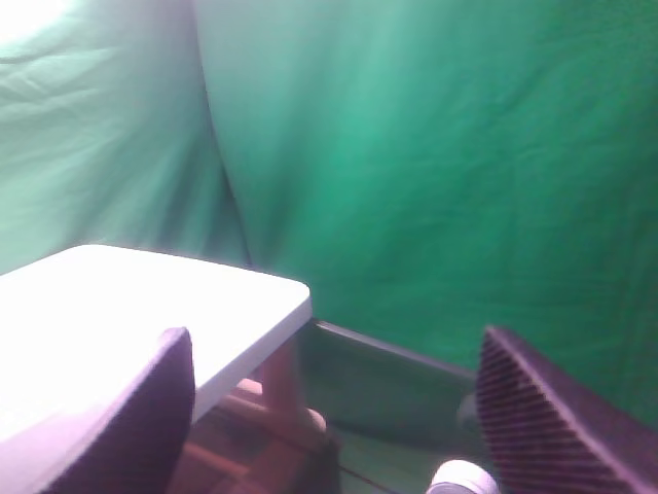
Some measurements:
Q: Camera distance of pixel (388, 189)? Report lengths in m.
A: It's about 0.489 metres away.
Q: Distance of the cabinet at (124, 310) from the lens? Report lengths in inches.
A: It's about 13.1 inches away.
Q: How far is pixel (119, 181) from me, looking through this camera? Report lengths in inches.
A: 20.4 inches from the camera.
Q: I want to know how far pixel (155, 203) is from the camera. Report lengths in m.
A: Around 0.548 metres.
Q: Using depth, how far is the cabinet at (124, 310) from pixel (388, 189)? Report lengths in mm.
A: Roughly 263 millimetres in a straight line.
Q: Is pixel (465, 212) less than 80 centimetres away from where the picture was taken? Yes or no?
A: Yes.
